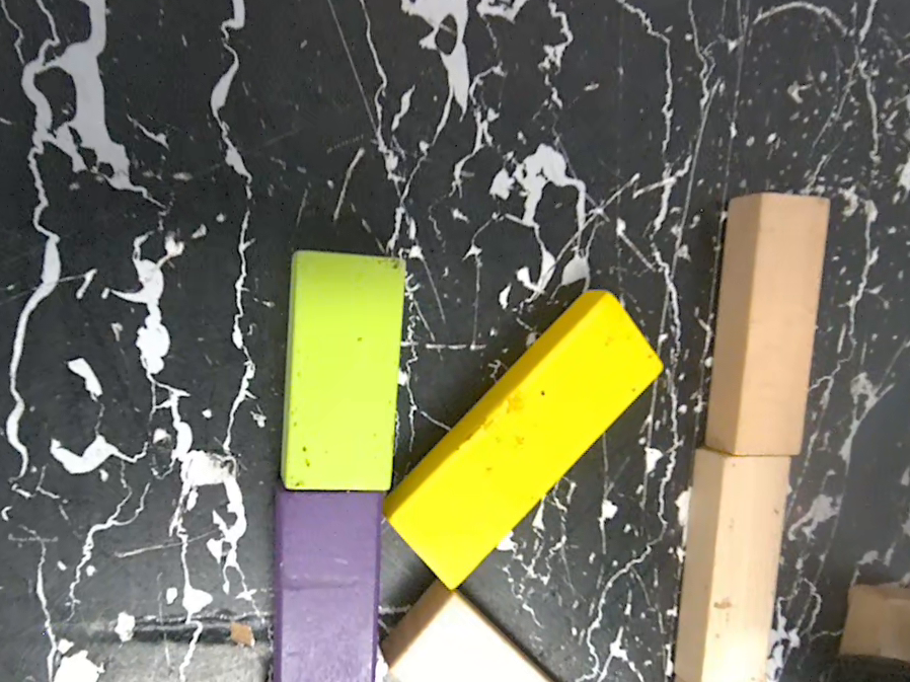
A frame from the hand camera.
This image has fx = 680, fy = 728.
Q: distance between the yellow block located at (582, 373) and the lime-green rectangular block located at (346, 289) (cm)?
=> That's roughly 7.4 cm.
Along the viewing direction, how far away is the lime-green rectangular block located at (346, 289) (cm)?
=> Its depth is about 18.2 cm.
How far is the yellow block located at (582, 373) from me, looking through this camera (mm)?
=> Roughly 199 mm.
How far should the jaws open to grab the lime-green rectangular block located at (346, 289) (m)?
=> Probably around 0.030 m.
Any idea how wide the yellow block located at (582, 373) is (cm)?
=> I'd estimate 3.3 cm.
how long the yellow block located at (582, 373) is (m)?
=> Estimated 0.089 m.
